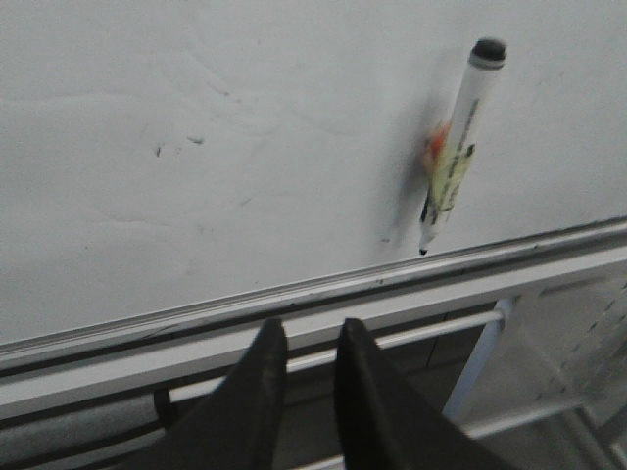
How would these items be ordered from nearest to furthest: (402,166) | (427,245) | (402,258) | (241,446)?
(241,446), (402,166), (427,245), (402,258)

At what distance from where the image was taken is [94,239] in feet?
0.758

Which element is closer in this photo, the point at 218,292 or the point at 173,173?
the point at 173,173

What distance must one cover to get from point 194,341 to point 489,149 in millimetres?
223

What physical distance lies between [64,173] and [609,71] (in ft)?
0.895

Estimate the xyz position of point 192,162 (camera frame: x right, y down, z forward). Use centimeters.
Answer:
(-5.5, -2.4, 21.8)

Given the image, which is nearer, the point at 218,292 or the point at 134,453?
the point at 218,292

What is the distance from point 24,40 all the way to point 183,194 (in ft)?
0.288

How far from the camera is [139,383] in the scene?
12.58 inches

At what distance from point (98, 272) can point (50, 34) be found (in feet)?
0.399

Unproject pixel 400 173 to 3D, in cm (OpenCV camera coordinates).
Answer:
(4.7, -2.3, 26.4)

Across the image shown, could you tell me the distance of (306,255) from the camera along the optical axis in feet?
0.939

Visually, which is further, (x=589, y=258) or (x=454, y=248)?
(x=589, y=258)

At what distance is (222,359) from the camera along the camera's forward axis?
1.085 feet

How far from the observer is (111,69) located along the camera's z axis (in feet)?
0.593

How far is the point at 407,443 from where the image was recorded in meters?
0.067

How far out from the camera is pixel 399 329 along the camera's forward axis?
15.67 inches

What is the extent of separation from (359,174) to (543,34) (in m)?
0.108

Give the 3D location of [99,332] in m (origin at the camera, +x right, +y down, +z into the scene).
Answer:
(-0.122, 0.066, 0.276)

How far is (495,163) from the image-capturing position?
0.280 m

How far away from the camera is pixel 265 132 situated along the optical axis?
0.219 meters

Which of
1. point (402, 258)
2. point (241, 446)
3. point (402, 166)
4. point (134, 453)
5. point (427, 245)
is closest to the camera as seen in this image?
point (241, 446)

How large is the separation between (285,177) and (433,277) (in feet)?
0.556
